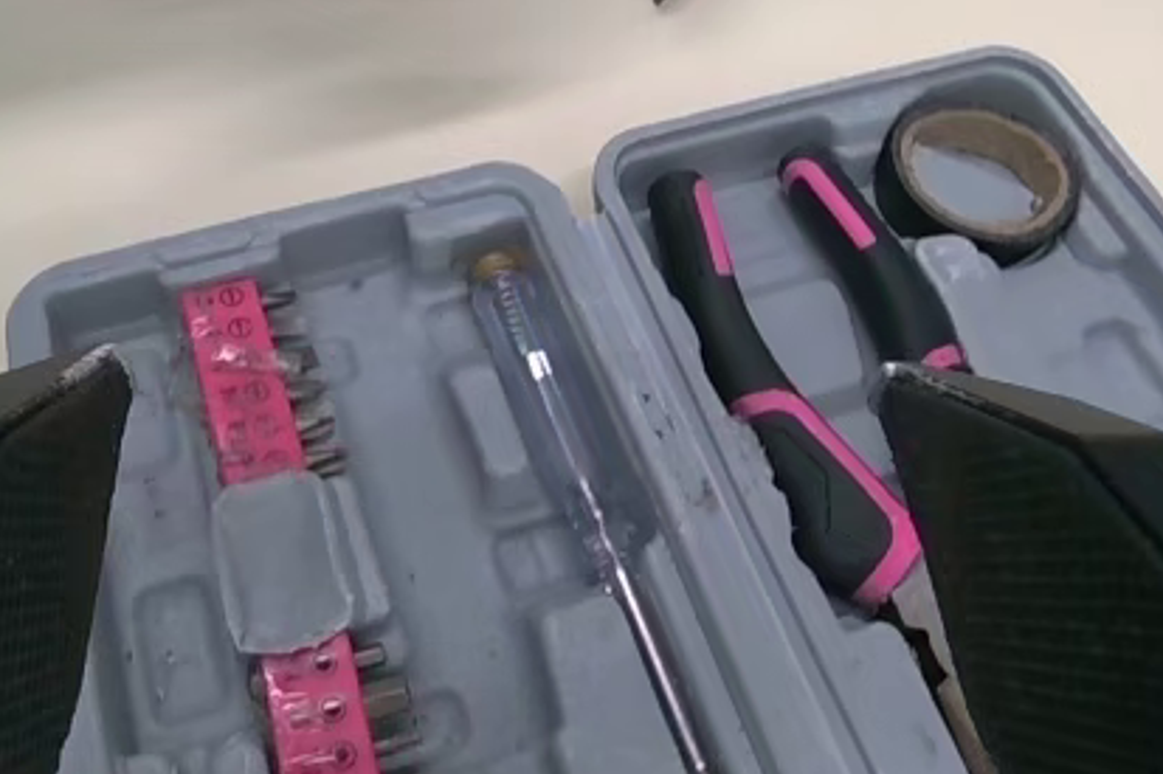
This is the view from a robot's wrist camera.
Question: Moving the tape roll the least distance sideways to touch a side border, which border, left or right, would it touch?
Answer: right

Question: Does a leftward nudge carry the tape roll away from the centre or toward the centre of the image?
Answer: toward the centre

